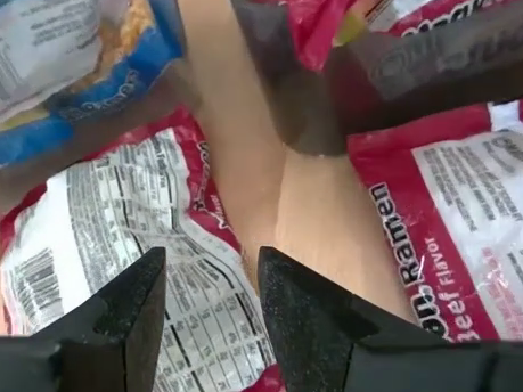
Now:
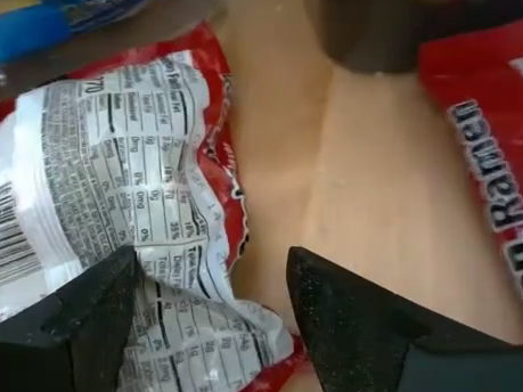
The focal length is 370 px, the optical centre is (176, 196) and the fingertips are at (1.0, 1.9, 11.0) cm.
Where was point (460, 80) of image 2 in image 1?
[376, 165]
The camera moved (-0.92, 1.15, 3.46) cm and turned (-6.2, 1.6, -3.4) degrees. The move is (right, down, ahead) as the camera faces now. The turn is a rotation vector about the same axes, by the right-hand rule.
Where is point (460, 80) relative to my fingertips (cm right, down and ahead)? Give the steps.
Match in image 1: (376, 165)
Lens distortion: small
Corrected for the turn = (376, 165) rotated by (6.2, -1.6, 3.4) degrees = (368, 137)
Disparity in x = 368 - 460 = -92 px
Pixels from centre = 368 - 176 = 192 px
Depth = (focal length * move right - pixels from centre * move ahead) / disparity = (370 * (-0.92) - 192 * 3.46) / (-92) = (-340.4 - 664.32) / (-92) = -1004.72 / (-92) = 10.9 cm
Right of the camera ~ 8.5 cm
Down from the camera ~ -3.5 cm
From the fingertips = (right, down, depth) - fingertips = (8.5, -3.5, 10.9) - (1.0, 1.9, 11.0) = (7.5, -5.4, -0.1) cm
Between the fingers? no
